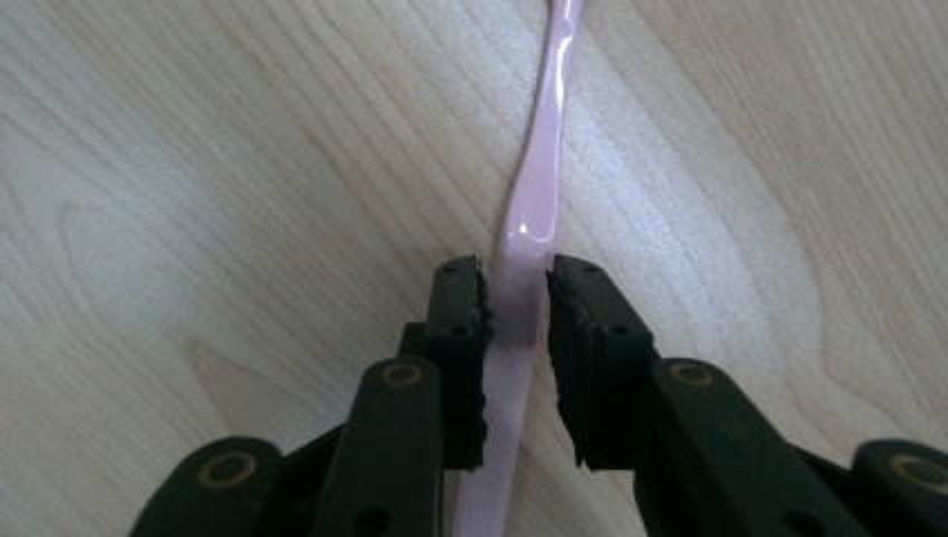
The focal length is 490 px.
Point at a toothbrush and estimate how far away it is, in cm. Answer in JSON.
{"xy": [537, 191], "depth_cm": 11.5}
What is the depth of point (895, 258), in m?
0.12
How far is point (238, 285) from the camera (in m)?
0.12
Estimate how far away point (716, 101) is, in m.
0.11
